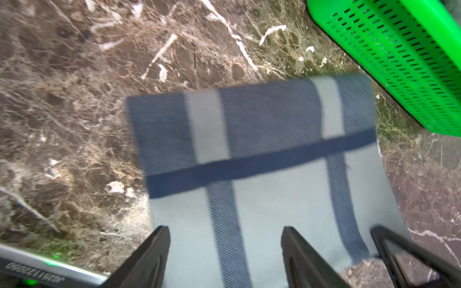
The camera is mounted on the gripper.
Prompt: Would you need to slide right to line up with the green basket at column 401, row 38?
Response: yes

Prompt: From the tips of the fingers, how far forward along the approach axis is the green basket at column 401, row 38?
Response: Roughly 123mm ahead of the tips.

